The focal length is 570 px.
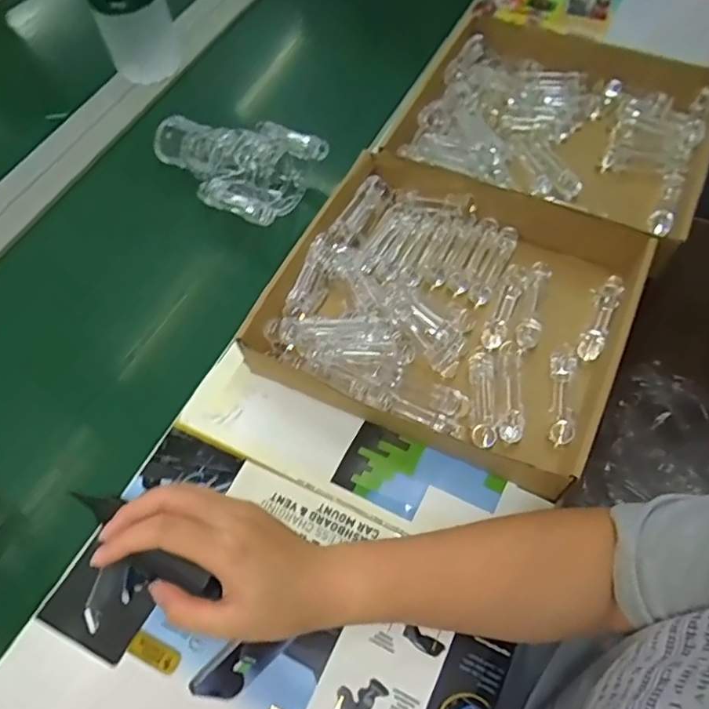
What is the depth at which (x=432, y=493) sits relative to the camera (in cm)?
47.4

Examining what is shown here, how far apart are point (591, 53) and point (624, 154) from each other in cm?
15.8

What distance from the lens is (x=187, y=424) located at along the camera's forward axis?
521 millimetres

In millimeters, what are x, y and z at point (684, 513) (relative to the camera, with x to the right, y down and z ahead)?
(214, 103, 365)

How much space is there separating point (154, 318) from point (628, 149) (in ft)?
2.185

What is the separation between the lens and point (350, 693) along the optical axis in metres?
0.401

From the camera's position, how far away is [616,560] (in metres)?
0.379

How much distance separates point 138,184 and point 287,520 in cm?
53.1

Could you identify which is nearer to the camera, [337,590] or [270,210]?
[337,590]

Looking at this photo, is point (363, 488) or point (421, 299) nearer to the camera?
point (363, 488)

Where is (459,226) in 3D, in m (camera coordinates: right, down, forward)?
(0.111, -0.135, 0.615)

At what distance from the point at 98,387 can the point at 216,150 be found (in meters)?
0.433

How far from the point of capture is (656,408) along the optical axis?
95.7 cm

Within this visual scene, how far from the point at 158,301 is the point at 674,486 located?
0.875 meters

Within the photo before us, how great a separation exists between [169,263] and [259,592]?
609mm

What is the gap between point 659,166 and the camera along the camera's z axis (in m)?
0.629

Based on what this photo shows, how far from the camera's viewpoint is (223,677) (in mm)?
409

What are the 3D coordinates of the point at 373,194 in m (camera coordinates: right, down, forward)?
(0.020, -0.169, 0.616)

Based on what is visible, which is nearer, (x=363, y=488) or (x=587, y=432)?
(x=363, y=488)

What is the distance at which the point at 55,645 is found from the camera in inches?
16.59

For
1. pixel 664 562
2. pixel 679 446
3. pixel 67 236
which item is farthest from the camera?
pixel 679 446

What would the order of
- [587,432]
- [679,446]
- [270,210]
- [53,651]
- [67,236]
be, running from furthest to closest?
[679,446]
[67,236]
[270,210]
[587,432]
[53,651]

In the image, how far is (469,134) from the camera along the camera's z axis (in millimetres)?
701
